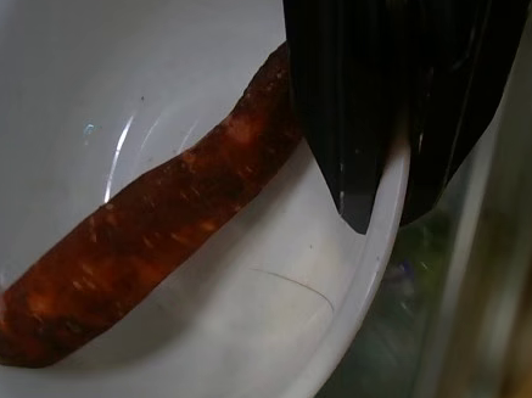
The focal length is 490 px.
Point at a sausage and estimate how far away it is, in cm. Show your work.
Location: (126, 247)
Opposite edges: (125, 187), (186, 257)
Span in the image = √((186 - 125)² + (257 - 187)²) = 93 px
Physical span ≈ 2.3 cm
Depth = focal length × physical span / span in the image = 490 × 2.3 / 93 = 12.1 cm
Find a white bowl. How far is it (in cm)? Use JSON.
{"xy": [83, 82], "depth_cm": 15.5}
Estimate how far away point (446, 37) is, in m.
0.06
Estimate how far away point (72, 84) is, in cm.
15.5
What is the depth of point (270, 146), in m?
0.11
